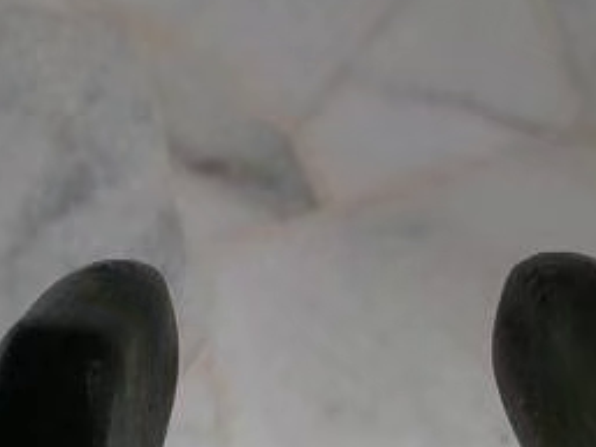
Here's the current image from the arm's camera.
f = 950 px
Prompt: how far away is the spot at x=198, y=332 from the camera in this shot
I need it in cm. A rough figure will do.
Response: 71

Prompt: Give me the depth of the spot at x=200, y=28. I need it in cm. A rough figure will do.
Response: 71

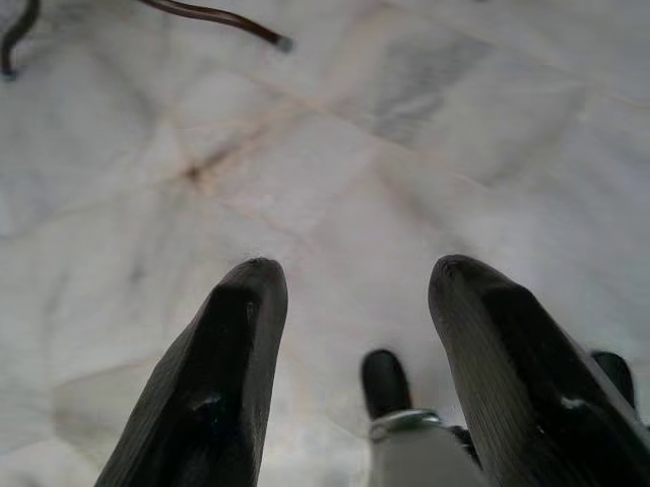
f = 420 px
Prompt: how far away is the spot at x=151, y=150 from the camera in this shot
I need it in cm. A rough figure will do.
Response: 84

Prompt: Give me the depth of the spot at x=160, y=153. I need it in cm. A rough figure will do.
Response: 84

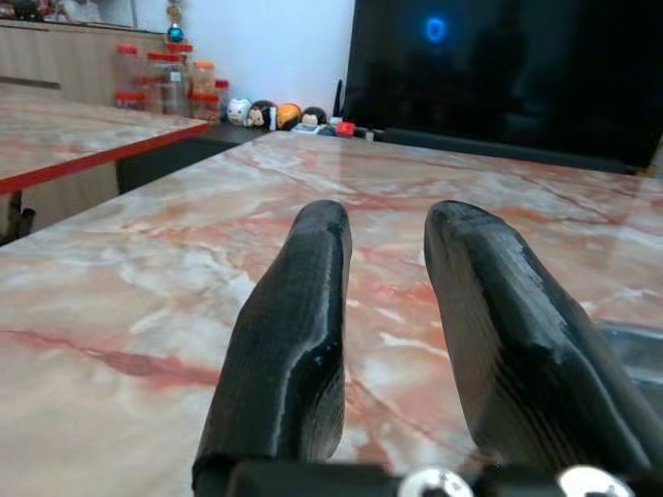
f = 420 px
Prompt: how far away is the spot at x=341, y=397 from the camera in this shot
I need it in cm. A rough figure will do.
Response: 7

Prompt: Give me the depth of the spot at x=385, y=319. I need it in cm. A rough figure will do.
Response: 29

